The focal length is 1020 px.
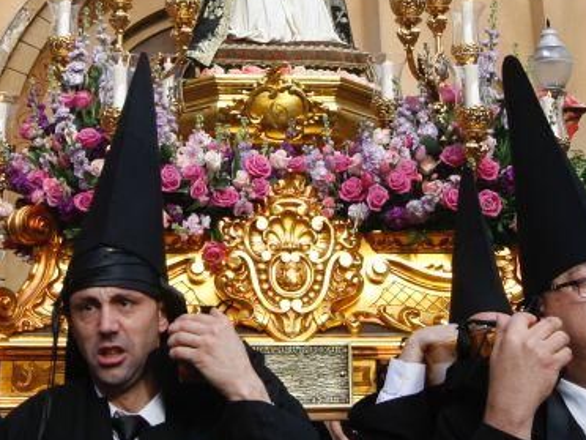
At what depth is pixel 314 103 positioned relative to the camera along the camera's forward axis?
588 centimetres

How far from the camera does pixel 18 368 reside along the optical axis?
460 cm

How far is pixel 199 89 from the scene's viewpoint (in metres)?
5.92

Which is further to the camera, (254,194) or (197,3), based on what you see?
(197,3)

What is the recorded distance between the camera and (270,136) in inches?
222

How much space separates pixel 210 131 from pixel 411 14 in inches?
57.2

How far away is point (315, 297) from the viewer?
4.78 metres

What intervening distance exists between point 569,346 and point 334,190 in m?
2.58

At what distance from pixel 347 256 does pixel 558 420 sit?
7.50 feet

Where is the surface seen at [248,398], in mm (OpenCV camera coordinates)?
(-116, 446, 2662)

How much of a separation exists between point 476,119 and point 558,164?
2.42 meters

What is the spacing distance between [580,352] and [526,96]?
719 millimetres

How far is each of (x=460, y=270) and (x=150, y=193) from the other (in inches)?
40.2

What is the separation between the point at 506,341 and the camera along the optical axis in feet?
8.36

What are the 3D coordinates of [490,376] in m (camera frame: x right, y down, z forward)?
(0.48, 0.37, 2.57)

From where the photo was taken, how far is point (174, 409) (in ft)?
9.63

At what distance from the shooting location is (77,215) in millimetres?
5037

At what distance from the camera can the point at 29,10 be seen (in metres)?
12.4

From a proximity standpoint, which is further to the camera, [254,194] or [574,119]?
[574,119]

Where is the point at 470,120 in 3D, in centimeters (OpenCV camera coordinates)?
(91, -52, 530)
